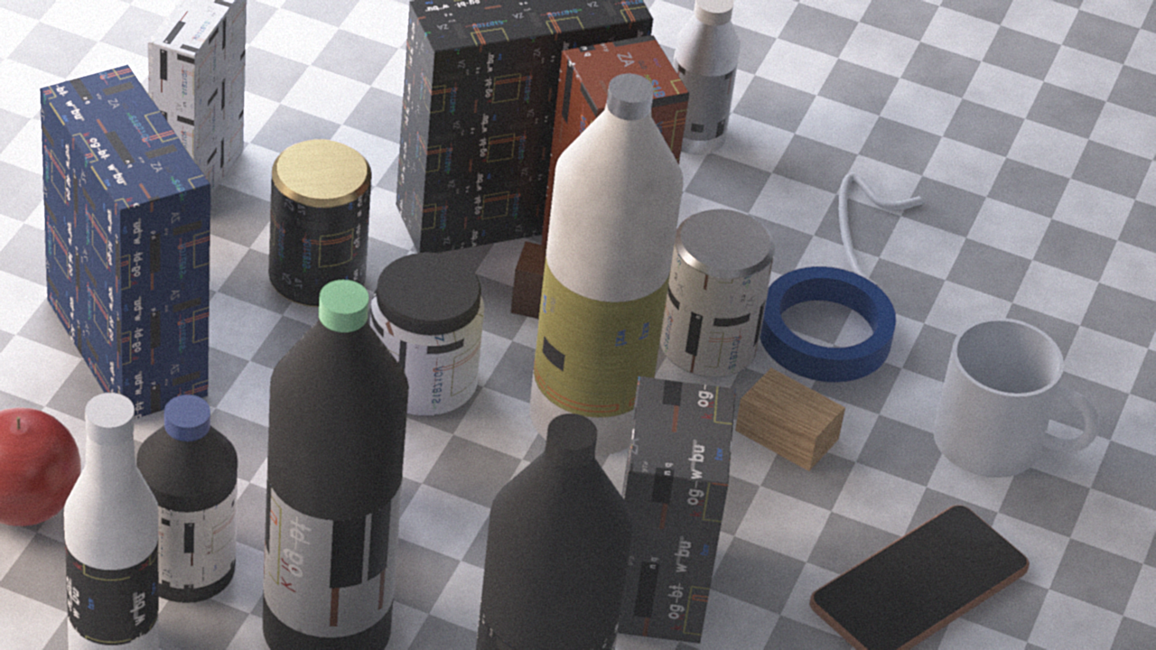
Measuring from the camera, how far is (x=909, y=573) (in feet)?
7.425

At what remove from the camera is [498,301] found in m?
2.437

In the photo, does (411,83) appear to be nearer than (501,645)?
No

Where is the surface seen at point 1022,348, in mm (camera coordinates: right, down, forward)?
(327, 17, 2360)

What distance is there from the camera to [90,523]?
2038 mm

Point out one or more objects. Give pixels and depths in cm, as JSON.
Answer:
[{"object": "bottle", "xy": [707, 74], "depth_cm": 252.3}]

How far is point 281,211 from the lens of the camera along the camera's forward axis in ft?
7.742

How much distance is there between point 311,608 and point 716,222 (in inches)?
17.86

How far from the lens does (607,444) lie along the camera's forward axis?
2324mm

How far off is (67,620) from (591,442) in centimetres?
46.4

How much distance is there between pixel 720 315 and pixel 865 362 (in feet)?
0.420

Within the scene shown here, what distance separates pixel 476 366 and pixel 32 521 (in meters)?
0.345

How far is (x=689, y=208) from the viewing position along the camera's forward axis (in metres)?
2.533

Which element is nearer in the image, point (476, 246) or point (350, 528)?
point (350, 528)

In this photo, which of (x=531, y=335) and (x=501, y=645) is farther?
(x=531, y=335)

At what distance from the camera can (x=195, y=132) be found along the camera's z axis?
241.1 centimetres

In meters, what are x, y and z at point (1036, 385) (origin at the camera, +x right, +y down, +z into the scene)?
(0.338, 0.045, 2.369)

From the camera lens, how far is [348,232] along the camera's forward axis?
2.367 metres
